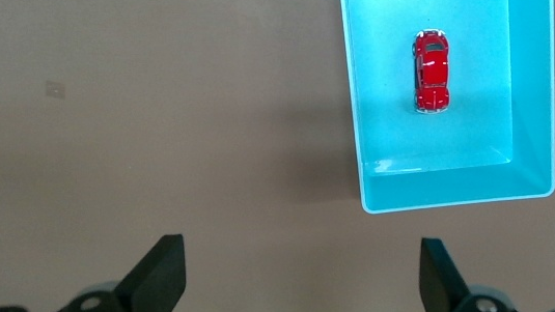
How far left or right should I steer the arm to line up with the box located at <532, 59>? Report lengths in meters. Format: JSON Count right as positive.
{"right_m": 0.266}
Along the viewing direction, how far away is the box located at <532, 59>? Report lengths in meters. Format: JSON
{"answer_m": 0.502}
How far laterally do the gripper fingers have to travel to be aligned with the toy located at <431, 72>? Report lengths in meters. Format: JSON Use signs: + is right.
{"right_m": 0.144}
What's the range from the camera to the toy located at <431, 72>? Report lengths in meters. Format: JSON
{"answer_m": 0.529}
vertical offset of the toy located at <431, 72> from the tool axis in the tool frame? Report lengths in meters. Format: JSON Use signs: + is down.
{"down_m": -0.057}
